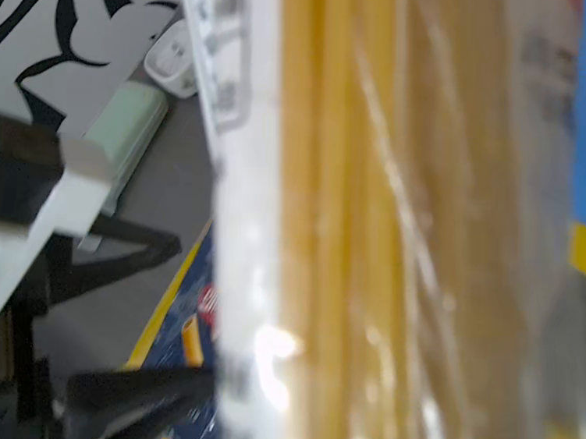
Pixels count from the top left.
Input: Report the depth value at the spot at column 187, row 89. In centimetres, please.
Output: Depth: 71.2 cm.
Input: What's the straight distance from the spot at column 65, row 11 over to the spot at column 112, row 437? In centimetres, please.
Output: Just about 65.1 cm.
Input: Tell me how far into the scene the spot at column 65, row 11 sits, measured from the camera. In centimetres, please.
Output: Roughly 76.6 cm.
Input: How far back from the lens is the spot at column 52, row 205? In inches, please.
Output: Around 9.2 in.
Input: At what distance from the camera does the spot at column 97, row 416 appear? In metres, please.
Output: About 0.246 m.
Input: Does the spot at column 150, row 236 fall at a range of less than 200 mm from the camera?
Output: No.
